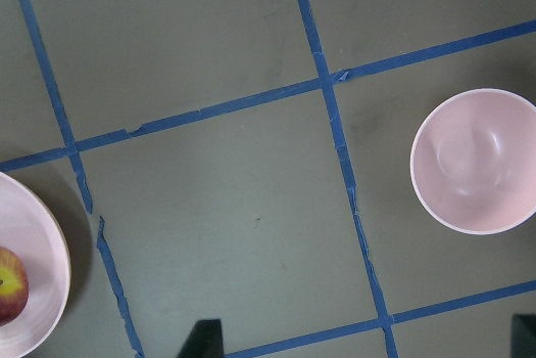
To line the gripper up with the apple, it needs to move 29.2 cm to the left.
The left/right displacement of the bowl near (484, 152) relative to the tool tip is 12.6 cm to the right.
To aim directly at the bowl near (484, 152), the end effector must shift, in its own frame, up.
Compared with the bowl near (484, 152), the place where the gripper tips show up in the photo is lower.
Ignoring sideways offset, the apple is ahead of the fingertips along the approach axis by 24.6 cm.
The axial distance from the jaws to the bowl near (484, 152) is 27.5 cm.
